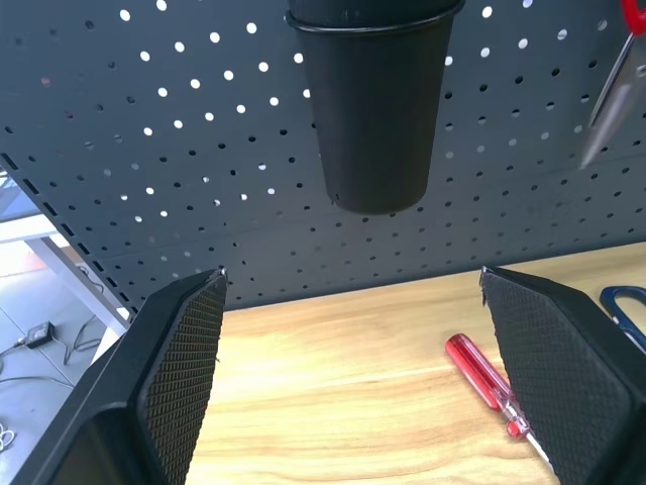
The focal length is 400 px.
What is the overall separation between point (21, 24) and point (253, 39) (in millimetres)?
132

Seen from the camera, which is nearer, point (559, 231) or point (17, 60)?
point (17, 60)

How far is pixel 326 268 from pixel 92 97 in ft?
0.764

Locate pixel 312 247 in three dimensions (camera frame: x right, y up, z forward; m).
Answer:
(-0.010, -0.003, 0.363)

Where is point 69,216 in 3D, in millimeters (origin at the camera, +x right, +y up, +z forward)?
(-210, 22, 325)

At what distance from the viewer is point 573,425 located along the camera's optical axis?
69mm

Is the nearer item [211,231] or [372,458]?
[372,458]

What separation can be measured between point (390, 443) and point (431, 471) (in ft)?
0.109

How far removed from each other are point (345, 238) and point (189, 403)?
11.34 inches

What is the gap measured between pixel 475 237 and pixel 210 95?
25.4cm

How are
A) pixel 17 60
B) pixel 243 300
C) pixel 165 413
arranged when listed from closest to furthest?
pixel 165 413 < pixel 17 60 < pixel 243 300

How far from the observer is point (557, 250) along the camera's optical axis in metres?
0.379

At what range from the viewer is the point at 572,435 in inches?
2.71

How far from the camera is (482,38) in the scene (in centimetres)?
23.4

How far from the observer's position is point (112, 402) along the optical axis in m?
0.058

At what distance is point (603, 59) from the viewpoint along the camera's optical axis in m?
0.250

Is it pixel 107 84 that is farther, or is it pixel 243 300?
pixel 243 300

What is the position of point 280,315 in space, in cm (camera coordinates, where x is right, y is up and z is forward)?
(-4.2, -7.0, 38.7)

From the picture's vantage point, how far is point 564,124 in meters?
0.282

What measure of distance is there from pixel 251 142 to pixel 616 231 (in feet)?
1.106

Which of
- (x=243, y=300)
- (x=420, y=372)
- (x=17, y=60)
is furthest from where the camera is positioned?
(x=243, y=300)

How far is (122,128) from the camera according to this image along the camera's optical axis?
272 millimetres

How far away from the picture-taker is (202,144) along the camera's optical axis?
0.921 ft
